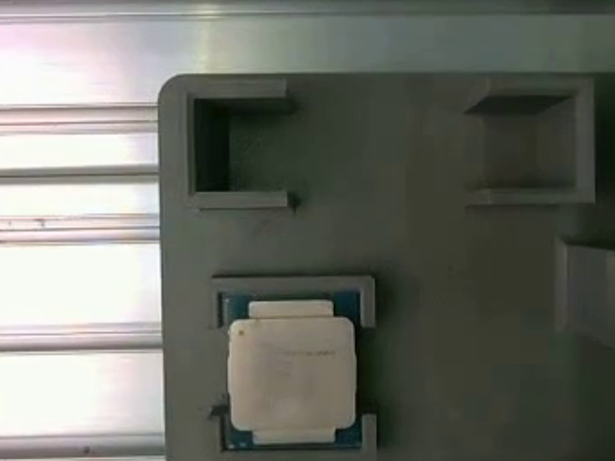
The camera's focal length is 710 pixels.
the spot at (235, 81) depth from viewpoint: 21.4 centimeters
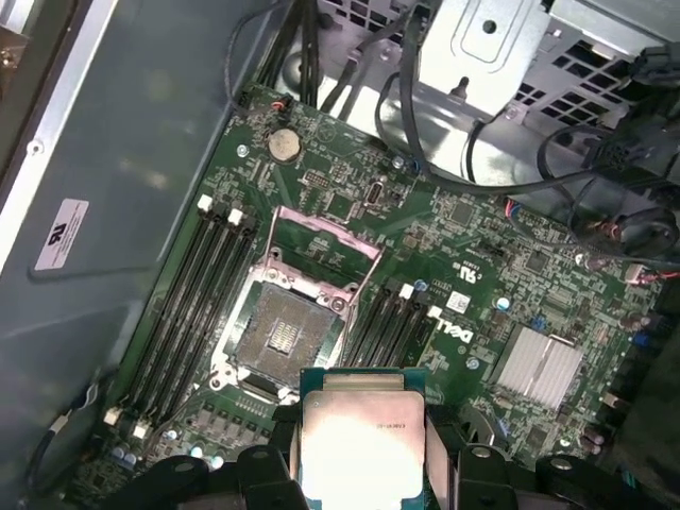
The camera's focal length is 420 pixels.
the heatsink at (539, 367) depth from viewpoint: 26.9 centimeters
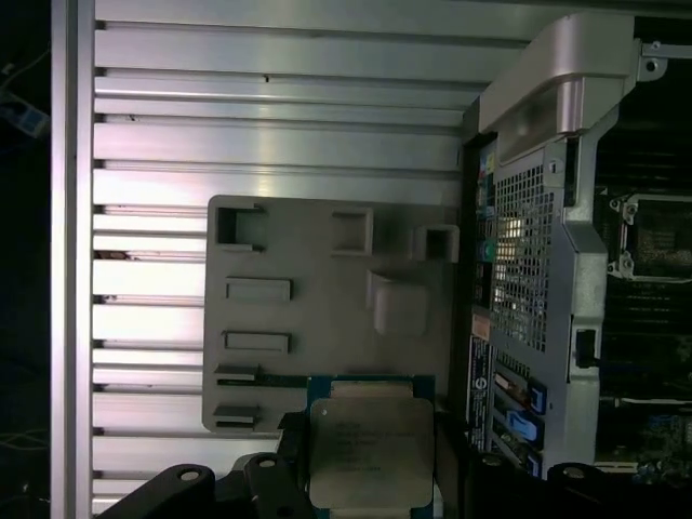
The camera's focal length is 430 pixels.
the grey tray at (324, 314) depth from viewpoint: 37.5 centimeters
